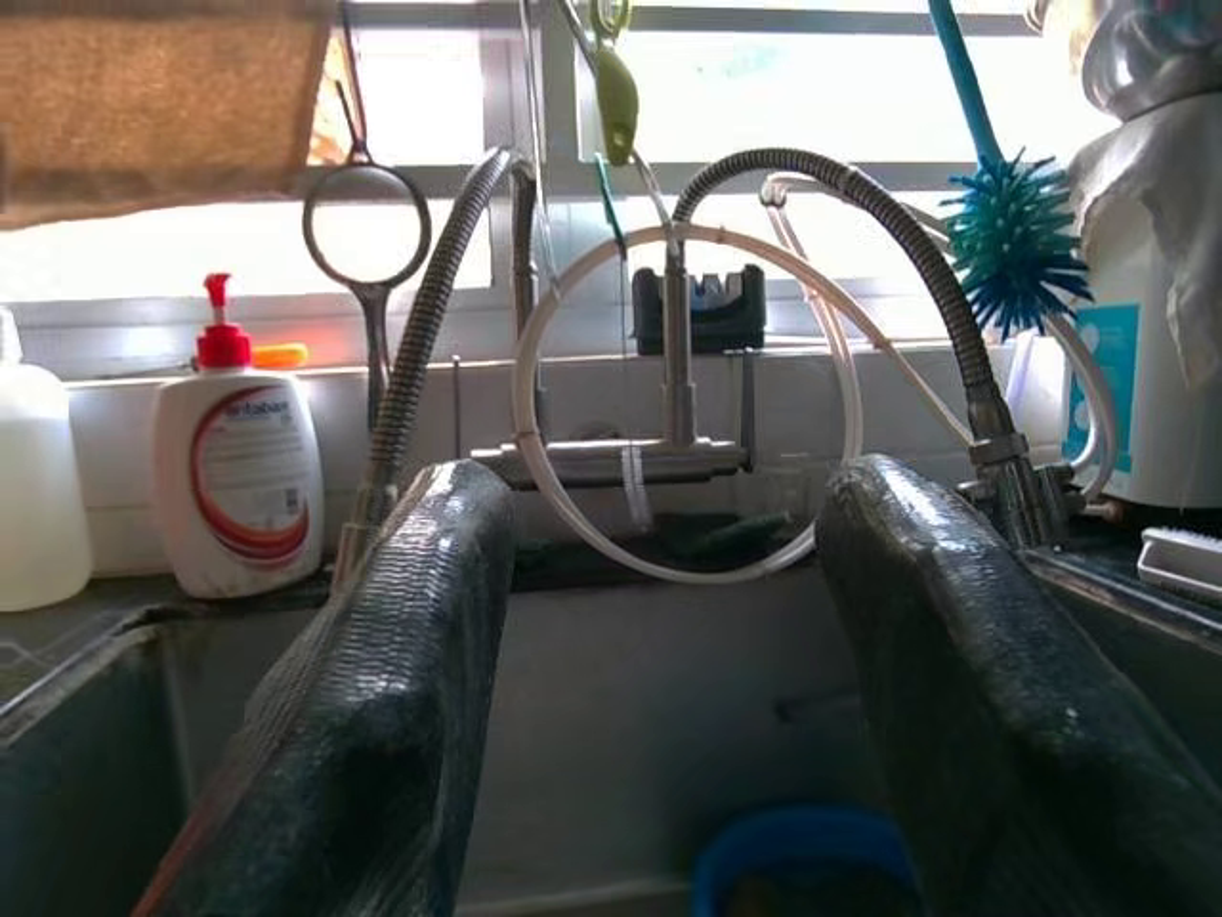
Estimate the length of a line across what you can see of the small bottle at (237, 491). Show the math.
Real size ≈ 15.6 cm
Edges: (237, 325), (237, 595)
Apparent size = 595 - 325 = 270 px
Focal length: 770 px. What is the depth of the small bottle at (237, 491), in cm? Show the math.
Depth = focal length · real size / apparent size = 770 · 15.6 / 270 = 44.5 cm
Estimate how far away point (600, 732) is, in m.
0.485
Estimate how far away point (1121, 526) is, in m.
0.473
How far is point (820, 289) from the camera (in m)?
0.461
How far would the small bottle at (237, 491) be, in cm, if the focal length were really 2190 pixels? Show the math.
Depth = focal length · real size / apparent size = 2190 · 15.6 / 270 = 126.5 cm
